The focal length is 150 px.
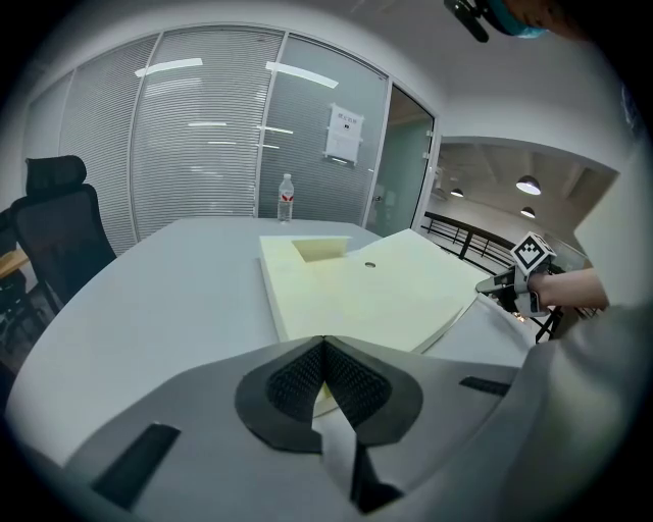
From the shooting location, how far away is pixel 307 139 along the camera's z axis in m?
1.02

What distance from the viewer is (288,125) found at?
0.92 metres

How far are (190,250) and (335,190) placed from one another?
1.26m

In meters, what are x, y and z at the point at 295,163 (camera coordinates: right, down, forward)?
(-0.229, -0.786, 1.086)

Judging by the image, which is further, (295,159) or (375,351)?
(295,159)

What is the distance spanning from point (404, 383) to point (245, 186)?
1.30 metres

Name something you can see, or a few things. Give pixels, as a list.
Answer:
- water bottle (286, 197)
- black chair (57, 224)

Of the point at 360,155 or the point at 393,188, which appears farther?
the point at 393,188

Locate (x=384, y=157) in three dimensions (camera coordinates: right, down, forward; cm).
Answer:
(66.9, -117.5, 145.9)

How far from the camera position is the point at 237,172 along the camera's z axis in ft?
3.08

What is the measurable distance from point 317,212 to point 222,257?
3.773ft

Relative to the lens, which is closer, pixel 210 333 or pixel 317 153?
pixel 210 333

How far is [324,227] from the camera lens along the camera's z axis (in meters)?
0.74

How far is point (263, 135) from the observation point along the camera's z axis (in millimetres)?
886

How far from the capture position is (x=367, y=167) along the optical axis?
1.33 metres

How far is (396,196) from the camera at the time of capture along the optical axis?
5.732 feet

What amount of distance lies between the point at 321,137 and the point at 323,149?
0.339ft

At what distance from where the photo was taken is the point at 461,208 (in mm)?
3041
